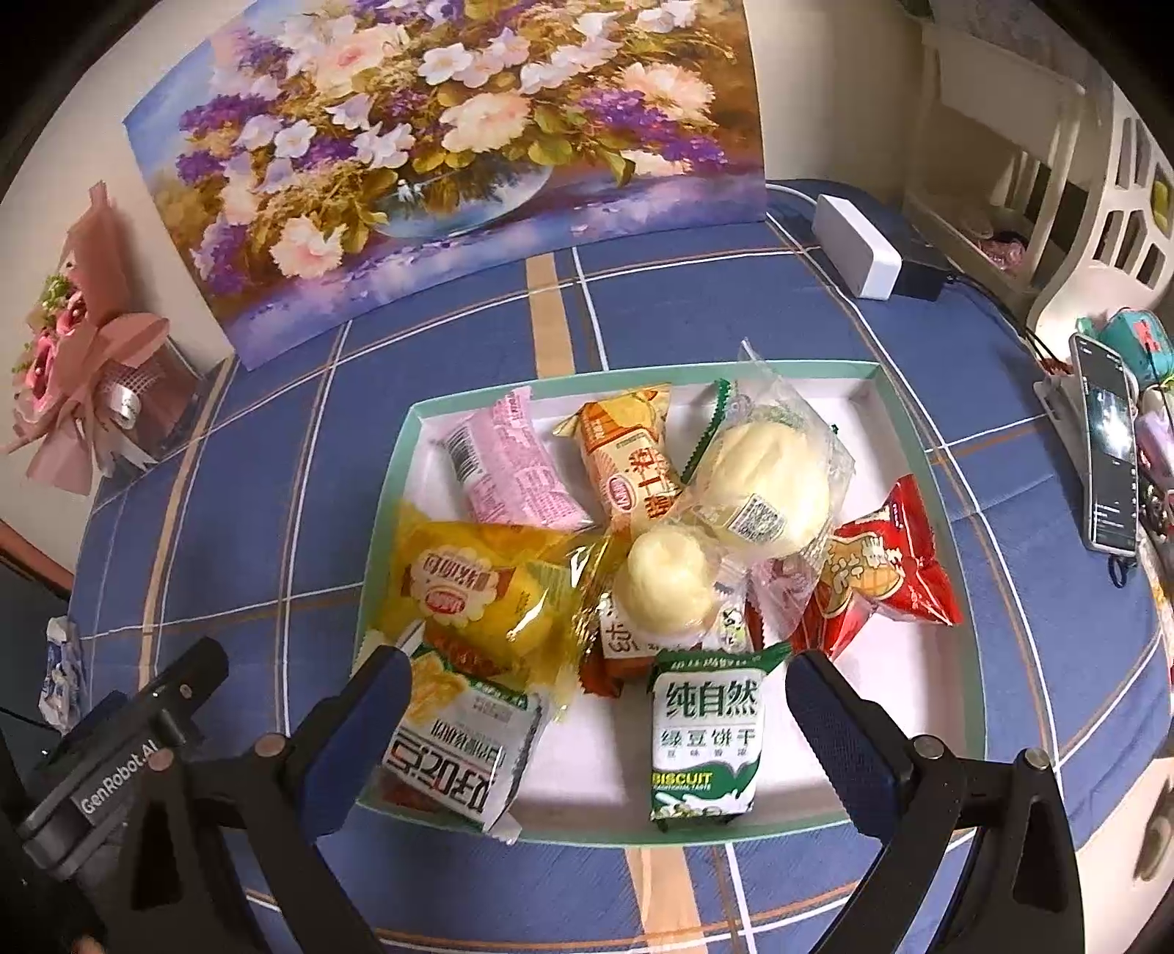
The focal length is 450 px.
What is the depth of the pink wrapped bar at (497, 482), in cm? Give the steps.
Real size ≈ 4.6 cm
Endpoints: (467, 497), (550, 458)
Size in pixels = sqrt((550 - 467)^2 + (497 - 458)^2) = 92 px
Depth = focal length * real size / size in pixels = 450 * 4.6 / 92 = 22.5 cm
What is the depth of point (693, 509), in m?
0.16
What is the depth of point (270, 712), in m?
0.21
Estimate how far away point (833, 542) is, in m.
0.17
